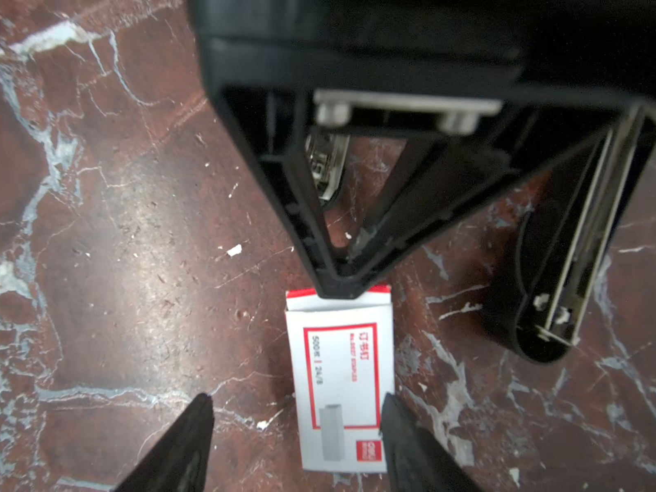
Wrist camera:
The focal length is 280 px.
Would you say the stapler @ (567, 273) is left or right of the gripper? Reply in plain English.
My answer: right.
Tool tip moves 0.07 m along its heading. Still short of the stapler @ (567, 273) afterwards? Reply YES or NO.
NO
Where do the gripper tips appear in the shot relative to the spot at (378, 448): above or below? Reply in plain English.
The gripper tips appear above the spot at (378, 448) in the shot.
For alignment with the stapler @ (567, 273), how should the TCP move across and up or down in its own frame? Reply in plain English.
It's 0.118 m to the right and 0.025 m up.
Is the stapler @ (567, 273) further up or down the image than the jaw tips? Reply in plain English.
In the image, the stapler @ (567, 273) appears further up.
